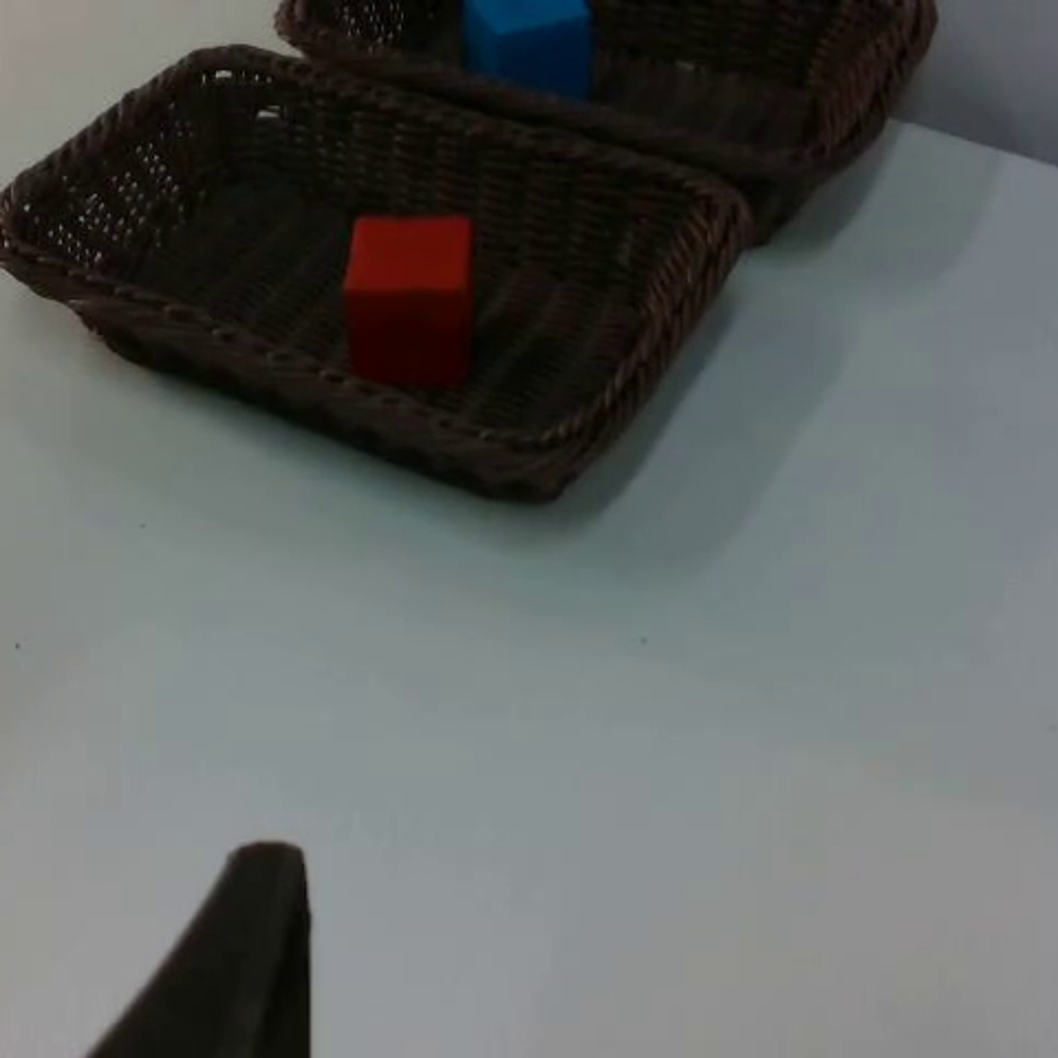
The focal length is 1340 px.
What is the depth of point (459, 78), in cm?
61.9
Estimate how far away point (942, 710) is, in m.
0.466
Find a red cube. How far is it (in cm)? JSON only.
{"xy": [408, 263], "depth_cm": 53.9}
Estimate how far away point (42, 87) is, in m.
0.763
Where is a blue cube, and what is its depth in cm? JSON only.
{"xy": [527, 42], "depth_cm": 65.4}
